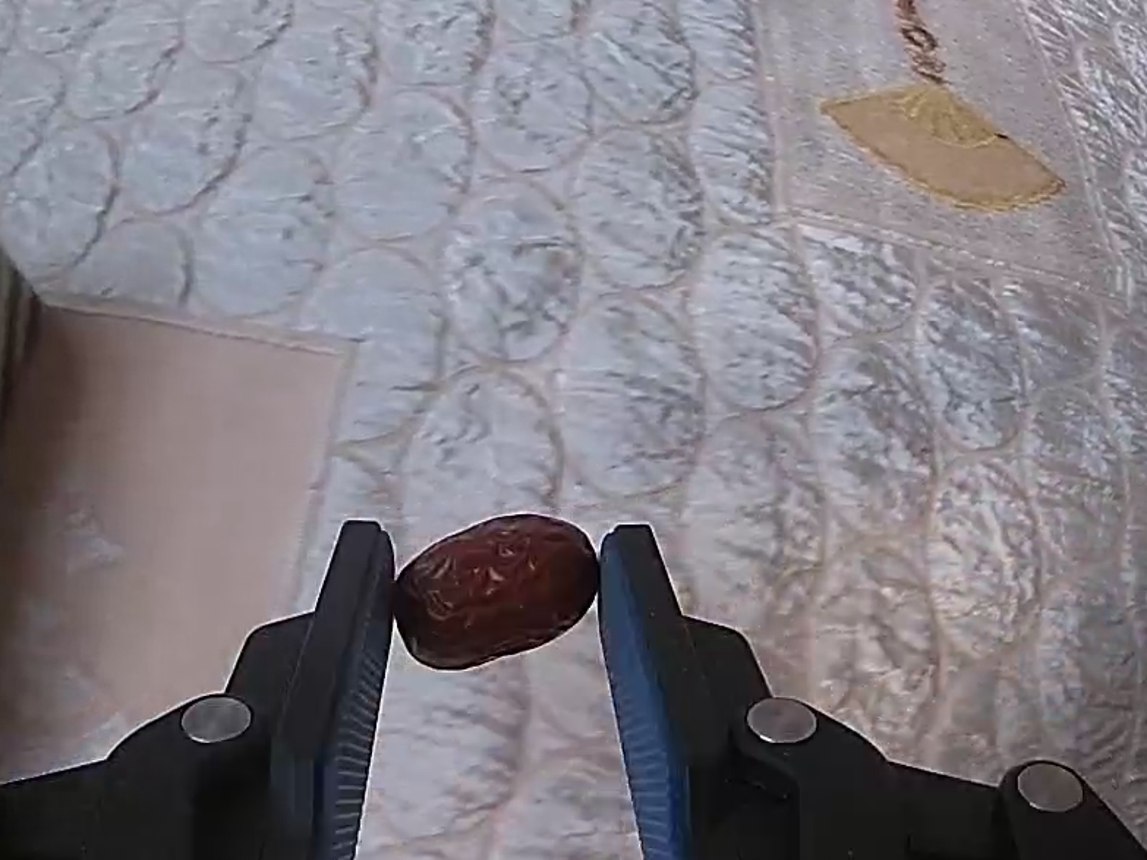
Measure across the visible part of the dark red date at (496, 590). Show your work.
Actual size ≈ 1.9 cm
Edges: (474, 524), (517, 653)
Size in the image = √((517 − 474)² + (653 − 524)²) = 136 px
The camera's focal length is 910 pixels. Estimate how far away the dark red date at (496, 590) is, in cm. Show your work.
Distance = focal length × actual size / size in the image = 910 × 1.9 / 136 = 12.7 cm
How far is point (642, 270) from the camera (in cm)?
19.8
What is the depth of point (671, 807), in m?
0.073
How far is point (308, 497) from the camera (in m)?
0.170
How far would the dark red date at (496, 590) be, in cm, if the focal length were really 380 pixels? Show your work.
Distance = focal length × actual size / size in the image = 380 × 1.9 / 136 = 5.3 cm
